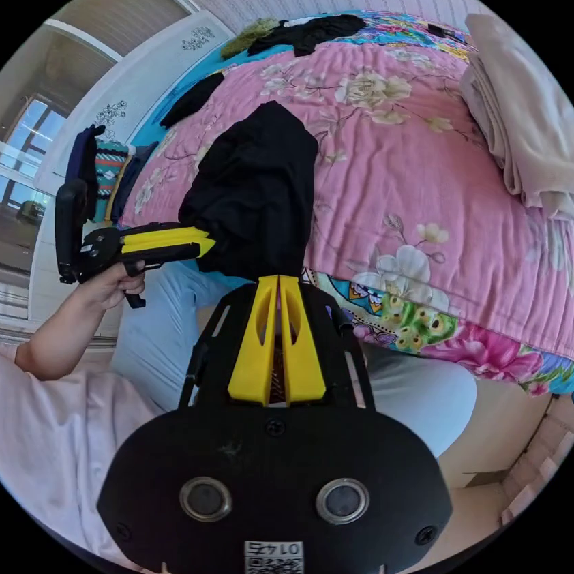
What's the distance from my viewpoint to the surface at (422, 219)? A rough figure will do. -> 23 cm
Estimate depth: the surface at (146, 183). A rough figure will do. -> 55 cm
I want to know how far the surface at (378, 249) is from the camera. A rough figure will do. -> 26 cm
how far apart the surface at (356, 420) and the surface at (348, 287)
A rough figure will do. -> 26 cm
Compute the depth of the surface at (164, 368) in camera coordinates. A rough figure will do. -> 33 cm
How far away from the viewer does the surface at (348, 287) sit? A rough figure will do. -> 29 cm
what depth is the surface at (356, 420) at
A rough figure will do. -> 5 cm
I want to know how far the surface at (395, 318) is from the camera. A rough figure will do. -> 27 cm
